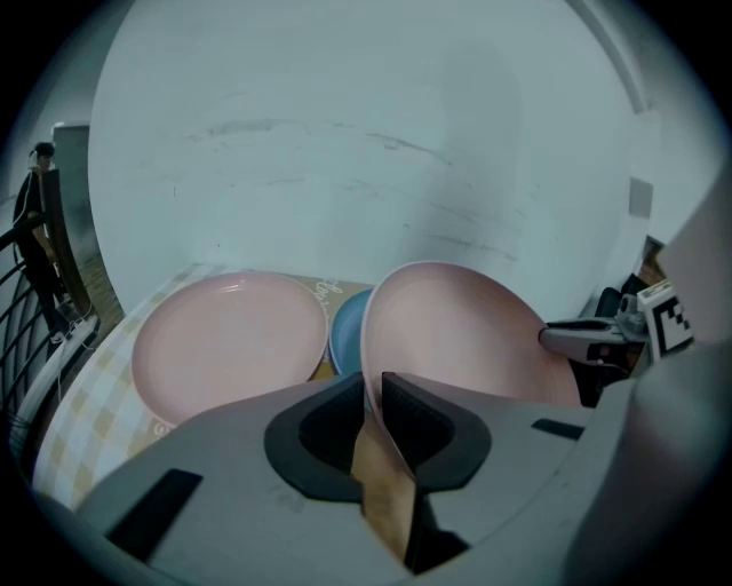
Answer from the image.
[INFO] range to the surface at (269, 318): 23.4 cm
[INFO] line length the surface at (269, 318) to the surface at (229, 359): 8.3 cm
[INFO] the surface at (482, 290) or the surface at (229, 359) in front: The surface at (229, 359)
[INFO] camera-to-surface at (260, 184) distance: 25.3 cm
